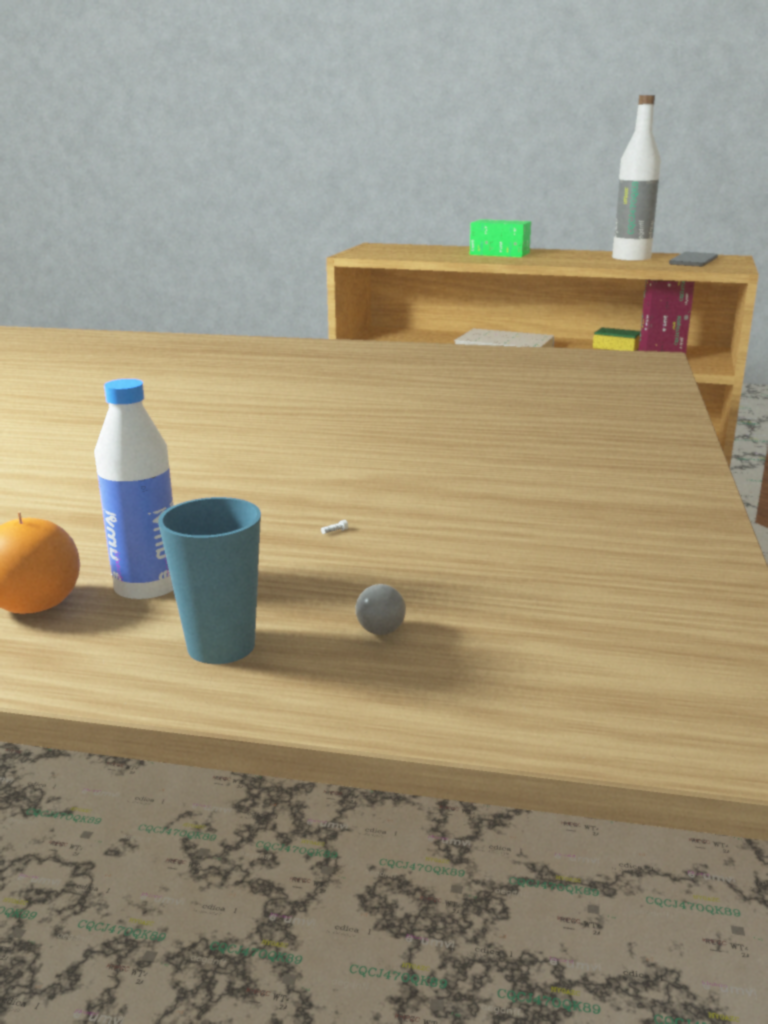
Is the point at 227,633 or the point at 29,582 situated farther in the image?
the point at 29,582

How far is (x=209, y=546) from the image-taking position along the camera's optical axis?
65.1 cm

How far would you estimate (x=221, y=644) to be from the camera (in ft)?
2.27

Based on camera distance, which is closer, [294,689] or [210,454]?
[294,689]

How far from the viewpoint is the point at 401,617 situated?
0.72 metres

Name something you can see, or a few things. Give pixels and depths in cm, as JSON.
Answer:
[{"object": "bottle", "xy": [134, 492], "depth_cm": 75.8}]

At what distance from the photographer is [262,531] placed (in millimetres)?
922

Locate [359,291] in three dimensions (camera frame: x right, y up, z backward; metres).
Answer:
(-0.055, 0.494, -2.095)

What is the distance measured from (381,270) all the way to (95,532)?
4.529 ft

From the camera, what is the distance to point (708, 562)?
85.3 centimetres

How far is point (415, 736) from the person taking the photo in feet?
2.03

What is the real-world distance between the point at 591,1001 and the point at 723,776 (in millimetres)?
778

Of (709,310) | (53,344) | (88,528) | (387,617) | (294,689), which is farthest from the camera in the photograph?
(709,310)

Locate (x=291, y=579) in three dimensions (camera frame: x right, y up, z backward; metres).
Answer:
(-0.082, -0.060, -0.827)

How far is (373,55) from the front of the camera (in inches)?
150.78

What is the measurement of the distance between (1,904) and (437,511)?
0.92 meters

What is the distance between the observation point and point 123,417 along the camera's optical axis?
29.42 inches

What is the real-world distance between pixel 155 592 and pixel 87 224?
4.17 m
